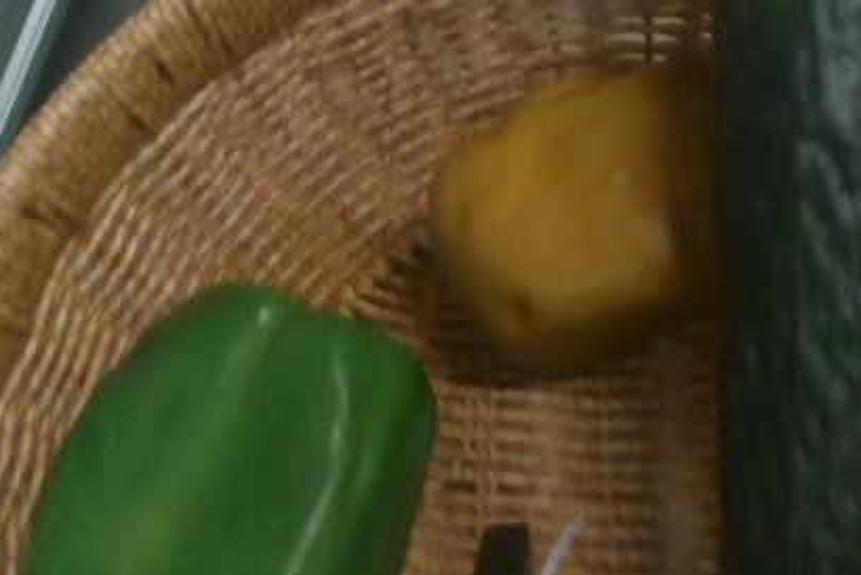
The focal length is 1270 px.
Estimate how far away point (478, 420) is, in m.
0.294
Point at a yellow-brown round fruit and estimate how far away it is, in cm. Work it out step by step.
Location: (565, 224)
Edge pixels: (559, 77), (598, 365)
Size in the image = √((598 − 559)² + (365 − 77)²) = 291 px
True size ≈ 6.4 cm
Depth = focal length × true size / size in the image = 1270 × 6.4 / 291 = 27.9 cm
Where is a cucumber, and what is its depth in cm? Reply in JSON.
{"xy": [817, 295], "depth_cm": 21.0}
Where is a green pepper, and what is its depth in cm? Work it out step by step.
Location: (238, 485)
Edge pixels: (57, 453), (400, 570)
Size in the image = √((400 − 57)² + (570 − 453)²) = 362 px
True size ≈ 7.0 cm
Depth = focal length × true size / size in the image = 1270 × 7.0 / 362 = 24.6 cm
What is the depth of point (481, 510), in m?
0.287
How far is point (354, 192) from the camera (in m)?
0.311
